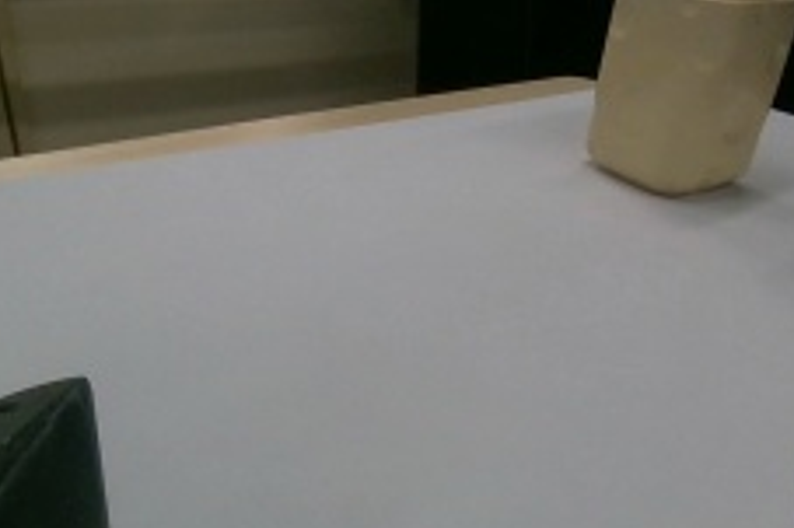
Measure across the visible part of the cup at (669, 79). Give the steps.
Physical size ≈ 9.9 cm
Edge pixels: (602, 63), (772, 105)
Size in pixels = √((772 − 602)² + (105 − 63)²) = 175 px
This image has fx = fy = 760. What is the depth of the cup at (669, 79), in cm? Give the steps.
Depth = focal length × physical size ÷ size in pixels = 760 × 9.9 ÷ 175 = 43.0 cm
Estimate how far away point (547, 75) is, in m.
1.34
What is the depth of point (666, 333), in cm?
31.5
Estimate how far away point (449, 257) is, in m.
0.36
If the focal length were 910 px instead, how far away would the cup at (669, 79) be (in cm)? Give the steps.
Depth = focal length × physical size ÷ size in pixels = 910 × 9.9 ÷ 175 = 51.5 cm
